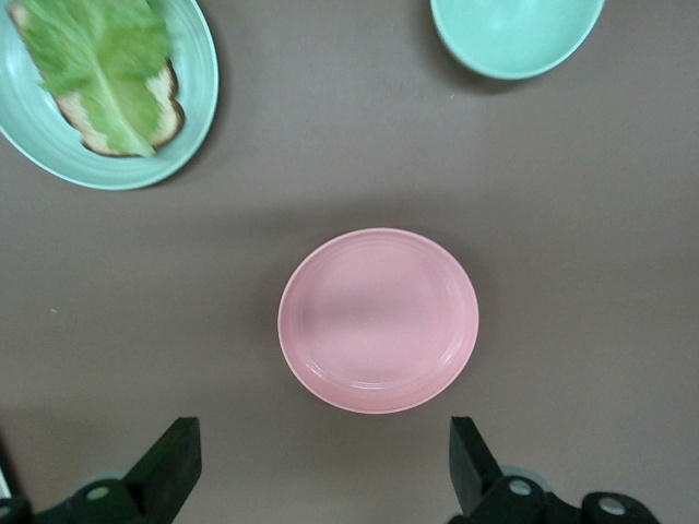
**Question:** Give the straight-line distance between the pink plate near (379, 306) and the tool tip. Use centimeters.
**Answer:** 27.3cm.

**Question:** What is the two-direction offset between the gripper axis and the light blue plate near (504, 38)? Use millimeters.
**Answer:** Right 140mm, up 240mm.

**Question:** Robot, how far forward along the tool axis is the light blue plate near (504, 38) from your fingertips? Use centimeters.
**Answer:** 21.8cm.

